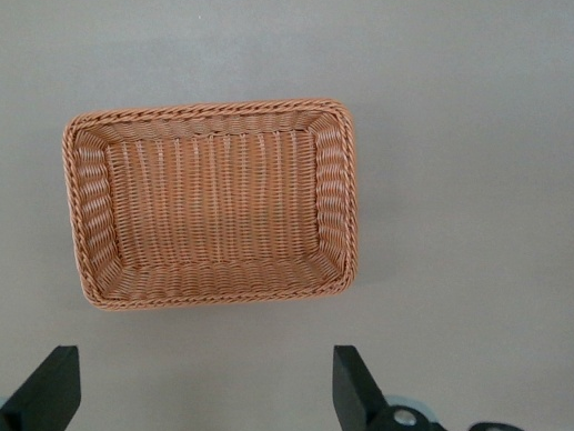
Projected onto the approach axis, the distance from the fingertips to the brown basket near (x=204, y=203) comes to 41.2cm.
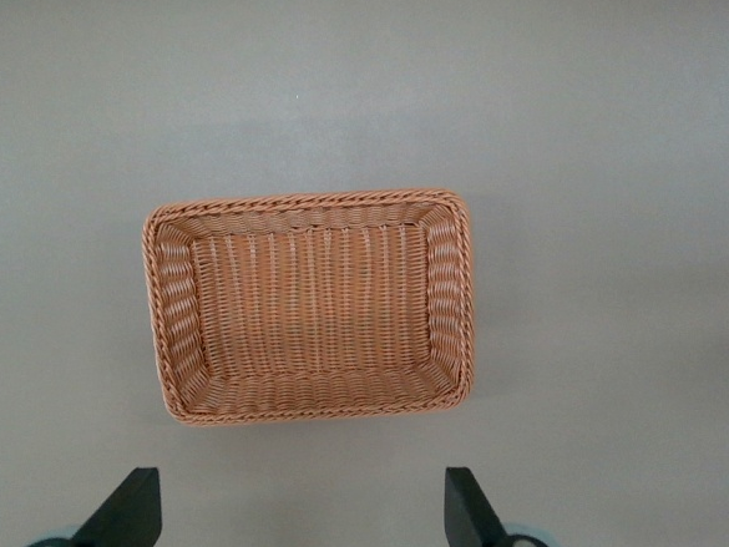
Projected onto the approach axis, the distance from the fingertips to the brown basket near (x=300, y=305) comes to 41.1cm.
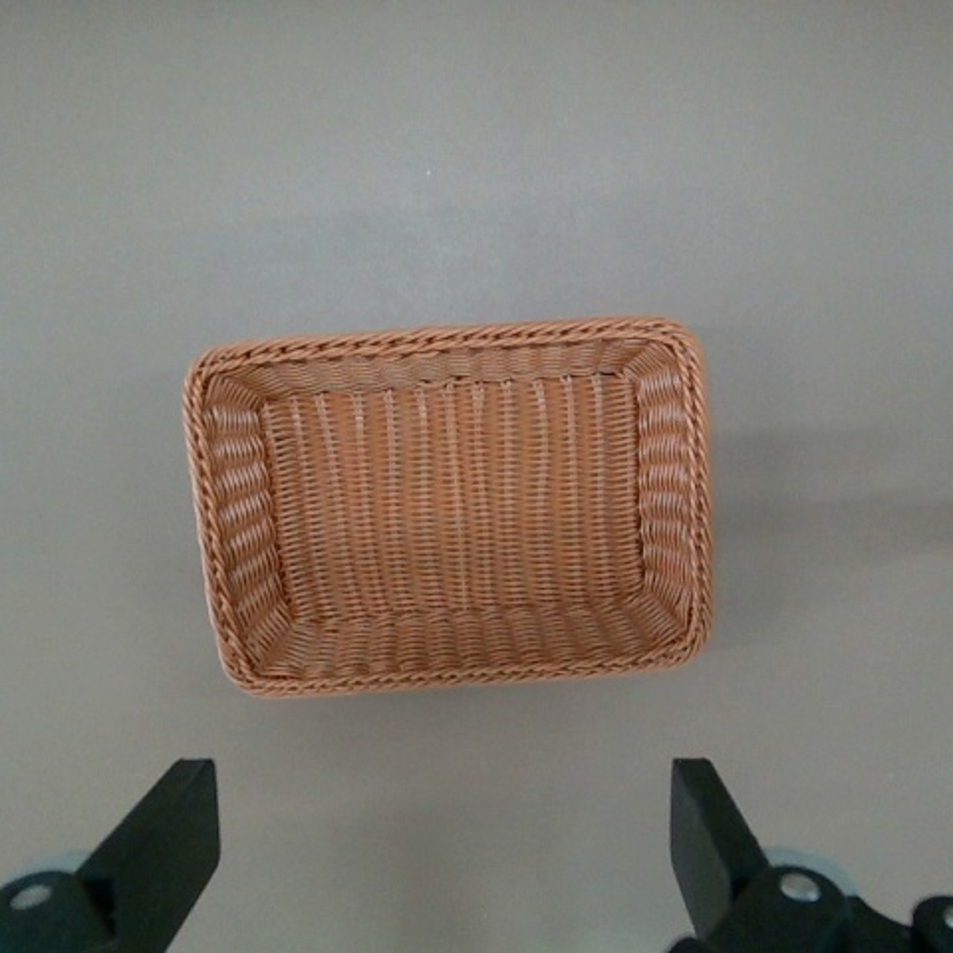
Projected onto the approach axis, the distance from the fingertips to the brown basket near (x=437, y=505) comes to 41.2cm.
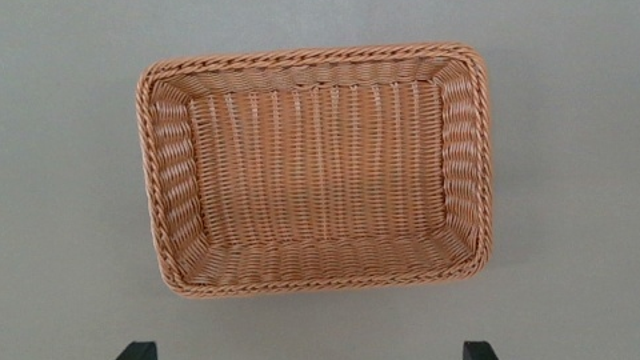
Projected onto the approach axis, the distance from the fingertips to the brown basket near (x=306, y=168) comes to 41.0cm.
